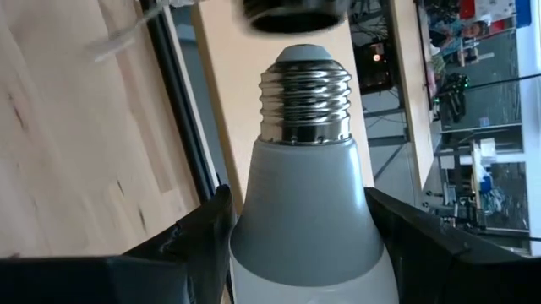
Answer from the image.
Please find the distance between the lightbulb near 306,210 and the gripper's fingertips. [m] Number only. 0.029
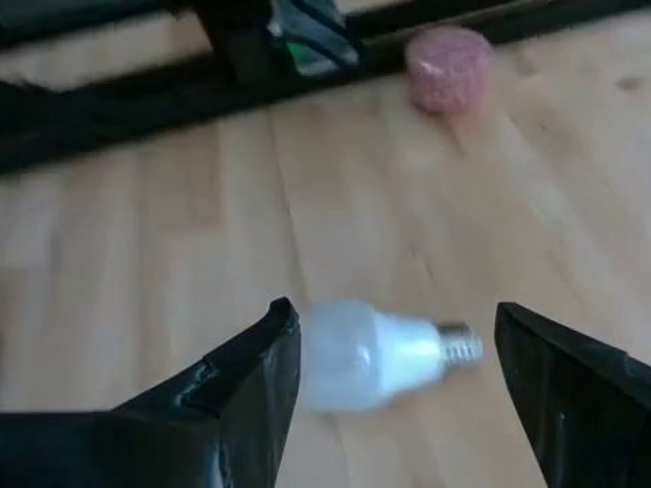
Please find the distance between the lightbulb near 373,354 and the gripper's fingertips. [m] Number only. 0.095
